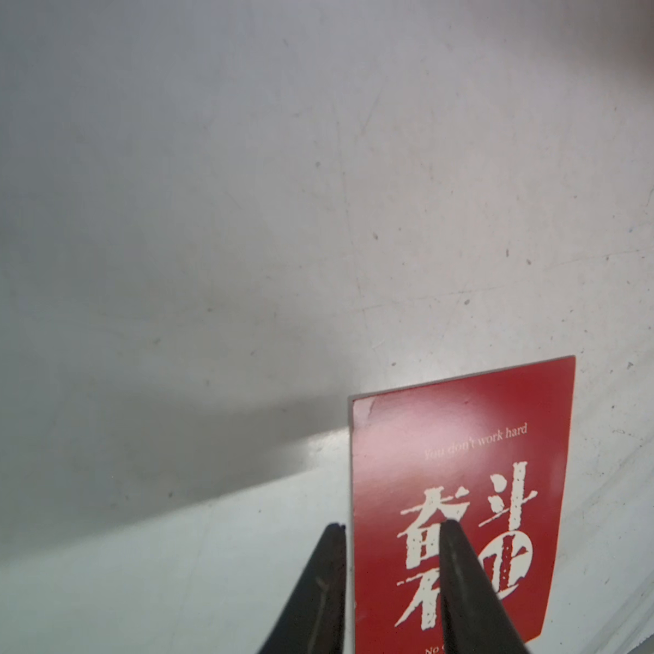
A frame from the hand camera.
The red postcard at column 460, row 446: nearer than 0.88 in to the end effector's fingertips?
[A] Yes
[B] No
[B] No
